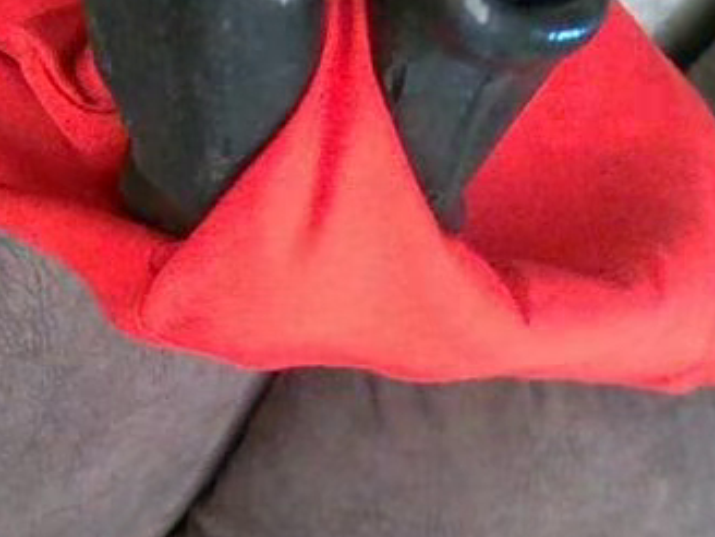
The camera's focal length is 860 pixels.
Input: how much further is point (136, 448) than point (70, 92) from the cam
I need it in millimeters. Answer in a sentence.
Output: I'd say 242 millimetres.
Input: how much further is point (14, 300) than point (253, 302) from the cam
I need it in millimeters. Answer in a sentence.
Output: I'd say 182 millimetres.
